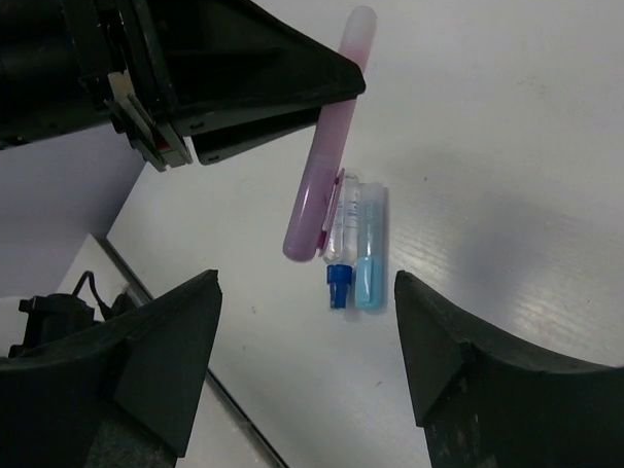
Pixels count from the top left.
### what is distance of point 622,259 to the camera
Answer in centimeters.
It's 25.1cm away.

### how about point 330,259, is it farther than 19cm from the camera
Yes.

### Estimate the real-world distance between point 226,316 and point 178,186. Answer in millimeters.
Roughly 241mm in a straight line.

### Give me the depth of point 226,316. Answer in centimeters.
Point 226,316 sits about 45.5cm away.

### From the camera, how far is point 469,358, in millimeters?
It's about 73mm away.

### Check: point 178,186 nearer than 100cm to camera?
Yes.

